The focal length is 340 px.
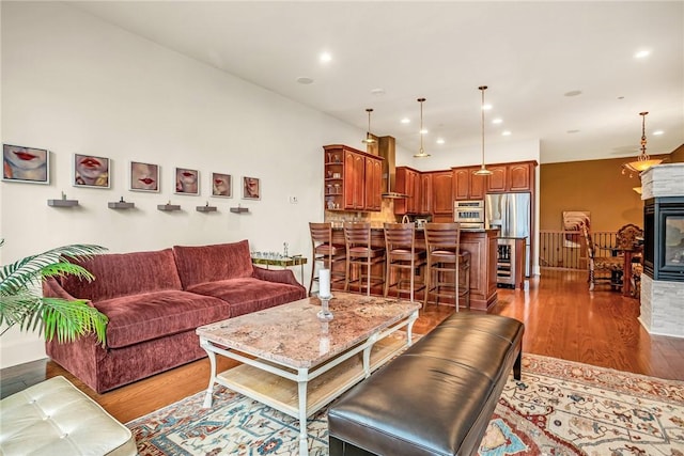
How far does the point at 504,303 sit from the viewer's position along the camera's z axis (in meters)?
4.78

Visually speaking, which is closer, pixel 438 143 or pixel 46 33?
pixel 46 33

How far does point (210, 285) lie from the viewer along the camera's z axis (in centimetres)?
340

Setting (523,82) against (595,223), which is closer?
(523,82)

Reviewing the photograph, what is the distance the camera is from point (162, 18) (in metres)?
3.17

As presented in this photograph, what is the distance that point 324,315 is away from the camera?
229cm

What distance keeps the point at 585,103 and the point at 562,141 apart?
2824 mm

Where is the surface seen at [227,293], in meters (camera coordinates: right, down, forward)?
(-1.05, 0.60, 3.15)

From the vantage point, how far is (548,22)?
10.4ft

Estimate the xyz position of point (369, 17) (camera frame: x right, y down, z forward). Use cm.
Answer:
(25, -191, 312)

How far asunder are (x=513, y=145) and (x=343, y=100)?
458 cm

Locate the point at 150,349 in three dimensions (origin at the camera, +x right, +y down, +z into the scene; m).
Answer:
(-1.38, 0.88, 2.47)

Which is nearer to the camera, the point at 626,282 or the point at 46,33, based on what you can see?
the point at 46,33

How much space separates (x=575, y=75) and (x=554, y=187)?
23.3ft

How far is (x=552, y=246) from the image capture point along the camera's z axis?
9938mm

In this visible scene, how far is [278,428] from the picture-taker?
1.85 m

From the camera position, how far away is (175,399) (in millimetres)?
2176

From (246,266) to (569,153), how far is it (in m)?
9.13

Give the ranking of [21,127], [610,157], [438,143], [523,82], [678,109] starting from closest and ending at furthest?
[21,127] < [523,82] < [678,109] < [438,143] < [610,157]

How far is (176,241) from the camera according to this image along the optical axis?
3.80 m

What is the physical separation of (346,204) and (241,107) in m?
2.35

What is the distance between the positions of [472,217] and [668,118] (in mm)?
3695

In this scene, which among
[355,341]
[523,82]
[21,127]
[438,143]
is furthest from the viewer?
[438,143]
